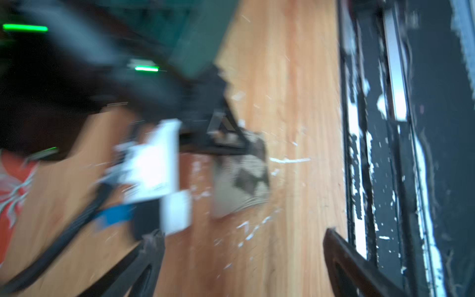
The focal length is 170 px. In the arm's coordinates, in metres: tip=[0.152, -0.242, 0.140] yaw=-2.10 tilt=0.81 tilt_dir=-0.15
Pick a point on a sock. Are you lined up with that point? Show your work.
Sock: pixel (241, 177)
Spot straight below the gripper: (276, 213)
Offset right in the image ≈ -0.041 m
Offset up in the image ≈ 0.042 m
Image right, in the arm's axes = (cos(yaw), sin(yaw)) = (cos(-2.10), sin(-2.10)) = (-0.505, -0.863)
Image up, in the arm's axes = (-sin(yaw), cos(yaw)) = (0.863, -0.505)
Move = offset right × image right + offset up × image up = -0.041 × (-0.505, -0.863) + 0.042 × (0.863, -0.505) = (0.057, 0.014) m
Goal = tip + move = (0.152, -0.242) + (0.057, 0.014) = (0.209, -0.228) m
Length of the move = √(0.057² + 0.014²) = 0.059 m
Lined up (within 0.02 m)? 0.059 ≥ 0.02, so no
